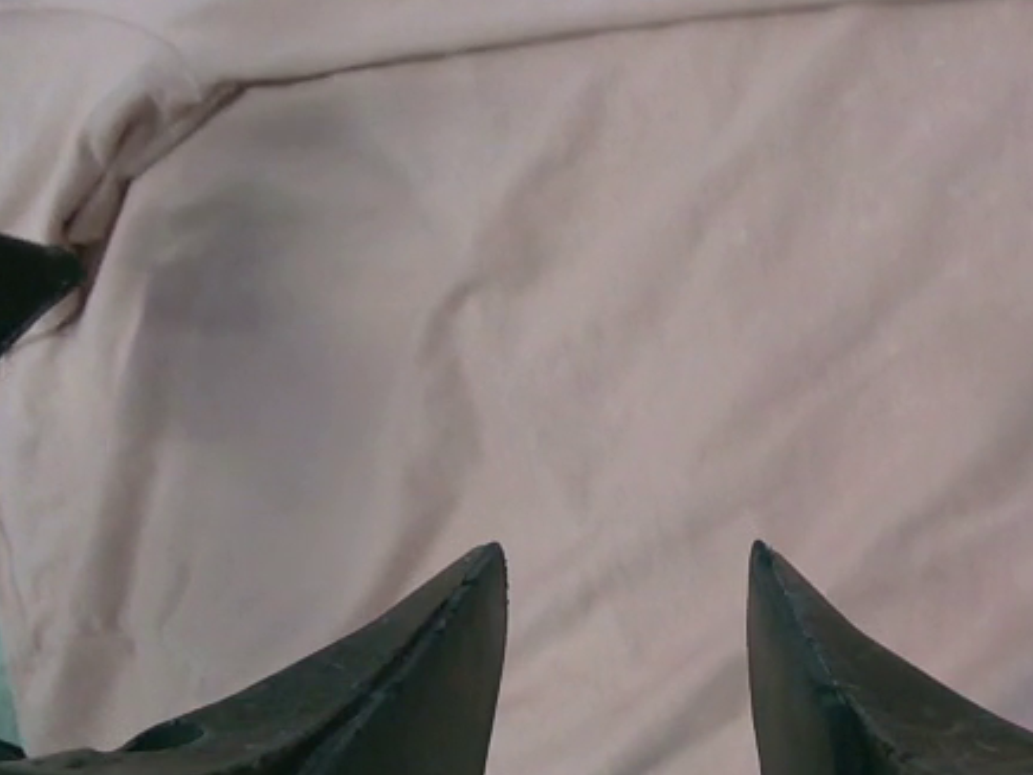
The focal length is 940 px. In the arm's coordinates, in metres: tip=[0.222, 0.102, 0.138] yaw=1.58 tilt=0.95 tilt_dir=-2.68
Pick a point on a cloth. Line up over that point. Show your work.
Cloth: at (918, 238)
Going straight down, the gripper lands at: (882, 498)
Offset right in the picture ≈ 0.009 m
Offset up in the picture ≈ 0.070 m
Picture right, in the arm's axes = (cos(yaw), sin(yaw)) = (cos(1.58), sin(1.58)) = (-0.009, 1.000)
Picture up, in the arm's axes = (-sin(yaw), cos(yaw)) = (-1.000, -0.009)
Move = offset right * picture right + offset up * picture up = 0.009 * (-0.009, 1.000) + 0.070 * (-1.000, -0.009) = (-0.070, 0.008) m
New position = tip + move = (0.222, 0.102) + (-0.070, 0.008) = (0.152, 0.110) m
Distance to move = sqrt((-0.070)^2 + 0.008^2) = 0.070 m
Lined up to begin with (within 0.02 m)? 0.070 >= 0.02, so no
